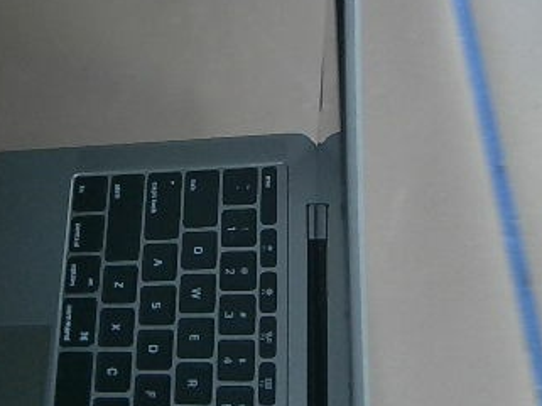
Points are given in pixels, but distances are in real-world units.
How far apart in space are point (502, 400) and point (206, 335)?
0.158 m

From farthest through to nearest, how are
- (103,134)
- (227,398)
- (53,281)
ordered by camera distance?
(103,134) > (53,281) > (227,398)

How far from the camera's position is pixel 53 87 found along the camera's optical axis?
16.76 inches

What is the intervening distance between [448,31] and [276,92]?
10.9cm

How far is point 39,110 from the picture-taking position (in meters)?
0.422

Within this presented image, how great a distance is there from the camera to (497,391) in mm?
403

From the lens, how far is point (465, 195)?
425 millimetres

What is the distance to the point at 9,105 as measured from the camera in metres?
0.422

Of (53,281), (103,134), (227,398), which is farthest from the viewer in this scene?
(103,134)

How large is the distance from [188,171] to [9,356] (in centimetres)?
11.4

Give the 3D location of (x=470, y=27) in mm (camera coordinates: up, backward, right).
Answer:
(102, -449, 117)

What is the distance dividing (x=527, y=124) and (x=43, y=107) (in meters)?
0.267

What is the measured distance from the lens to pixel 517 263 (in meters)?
0.418

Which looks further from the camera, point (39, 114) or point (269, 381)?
point (39, 114)

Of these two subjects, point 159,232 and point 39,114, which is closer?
point 159,232

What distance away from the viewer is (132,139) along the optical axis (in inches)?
16.62

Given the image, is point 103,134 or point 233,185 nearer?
point 233,185

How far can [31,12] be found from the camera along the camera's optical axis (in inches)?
17.13

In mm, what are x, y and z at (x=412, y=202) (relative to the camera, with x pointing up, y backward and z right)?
(0, -423, 77)

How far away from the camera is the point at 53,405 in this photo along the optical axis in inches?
13.98

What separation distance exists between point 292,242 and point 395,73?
136mm

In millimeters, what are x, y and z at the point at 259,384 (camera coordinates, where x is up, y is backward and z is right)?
(-77, -346, -5)

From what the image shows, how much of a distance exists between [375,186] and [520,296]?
3.74 inches
